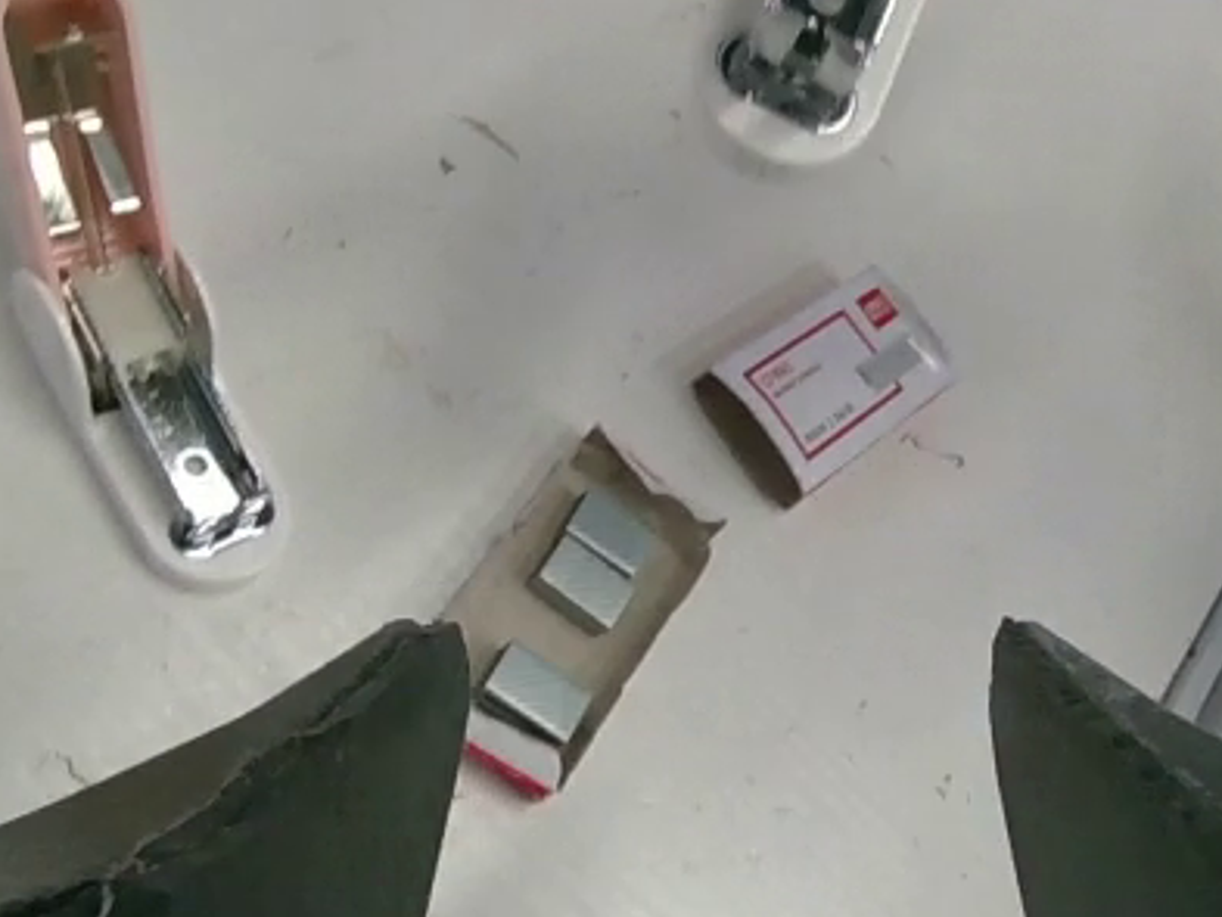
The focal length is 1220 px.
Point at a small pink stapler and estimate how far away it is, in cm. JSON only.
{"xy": [113, 315], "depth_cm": 21.6}
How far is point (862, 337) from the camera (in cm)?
31.8
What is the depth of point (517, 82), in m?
0.31
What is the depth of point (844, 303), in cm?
32.0
